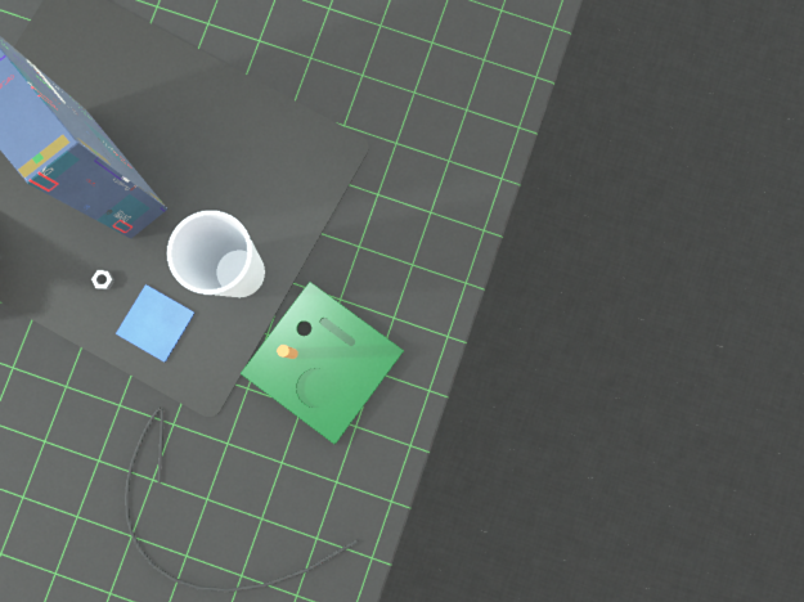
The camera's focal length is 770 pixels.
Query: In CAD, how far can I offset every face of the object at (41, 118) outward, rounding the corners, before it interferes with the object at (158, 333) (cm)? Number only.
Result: 5
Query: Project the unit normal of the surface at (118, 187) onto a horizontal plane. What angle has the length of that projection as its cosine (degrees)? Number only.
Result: 0
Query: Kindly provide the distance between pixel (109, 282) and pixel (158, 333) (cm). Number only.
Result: 7
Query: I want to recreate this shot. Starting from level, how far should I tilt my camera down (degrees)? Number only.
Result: 83
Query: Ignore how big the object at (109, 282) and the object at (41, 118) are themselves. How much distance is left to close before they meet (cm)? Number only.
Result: 4
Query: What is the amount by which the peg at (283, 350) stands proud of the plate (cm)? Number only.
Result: 5
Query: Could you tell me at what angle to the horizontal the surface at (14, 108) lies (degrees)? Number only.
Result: 0
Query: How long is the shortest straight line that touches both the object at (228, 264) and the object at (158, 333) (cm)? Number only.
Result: 3
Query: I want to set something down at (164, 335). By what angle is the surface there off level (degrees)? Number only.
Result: 0
